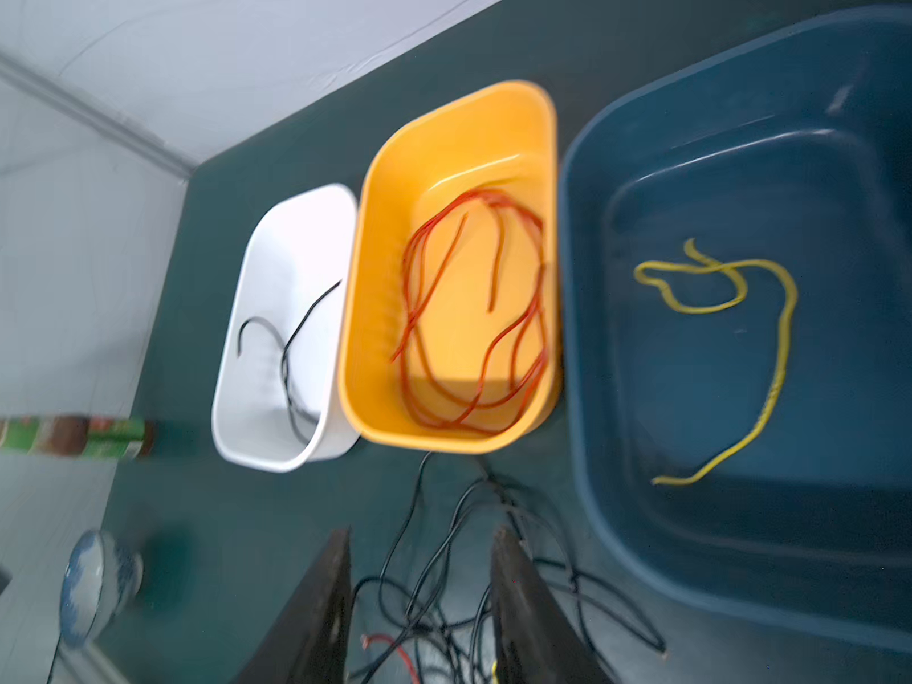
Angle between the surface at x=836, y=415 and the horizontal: 3°
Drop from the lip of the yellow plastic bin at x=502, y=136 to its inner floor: 6.3cm
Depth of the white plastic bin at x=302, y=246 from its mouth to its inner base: 6.3cm
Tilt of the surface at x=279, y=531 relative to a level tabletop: 0°
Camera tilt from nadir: 32°
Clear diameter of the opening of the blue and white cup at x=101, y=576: 10.9cm
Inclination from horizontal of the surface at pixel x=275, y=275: 80°
